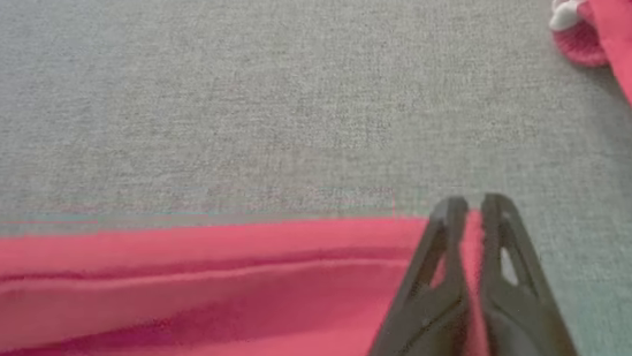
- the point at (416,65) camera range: 20.6 cm.
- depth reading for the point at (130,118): 22.3 cm.
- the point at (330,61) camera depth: 21.8 cm.
